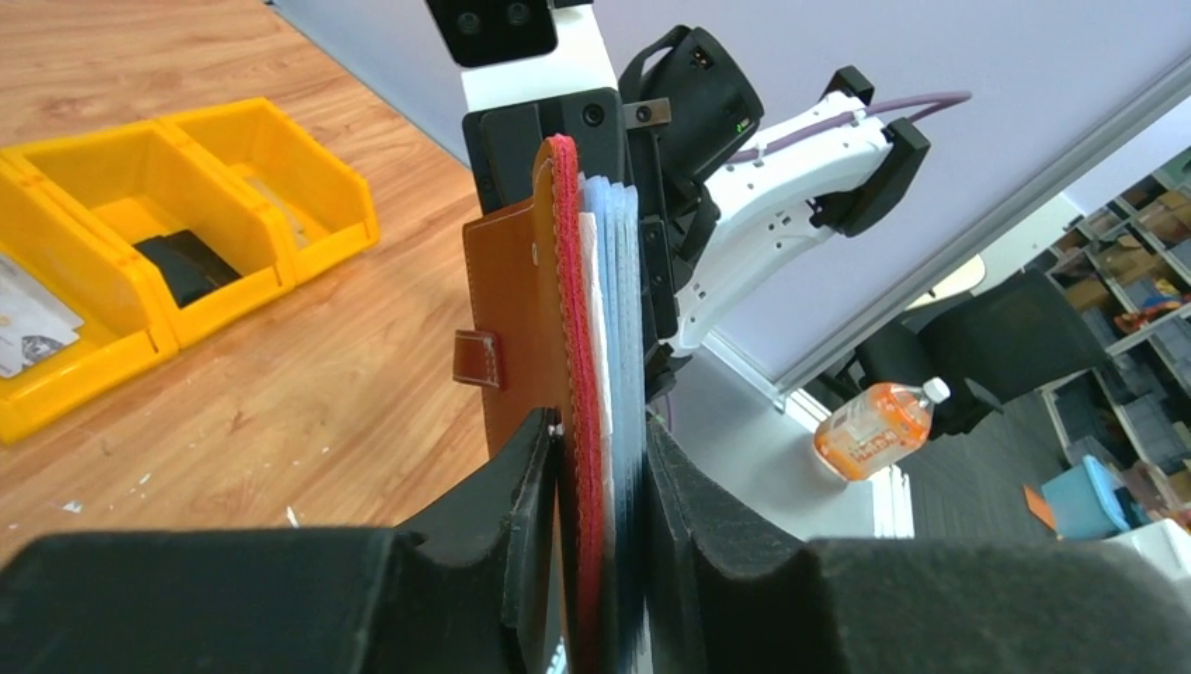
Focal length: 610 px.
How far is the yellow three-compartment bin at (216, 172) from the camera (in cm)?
50.3
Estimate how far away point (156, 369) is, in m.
0.481
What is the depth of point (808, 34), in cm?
72.7
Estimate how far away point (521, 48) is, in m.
0.225
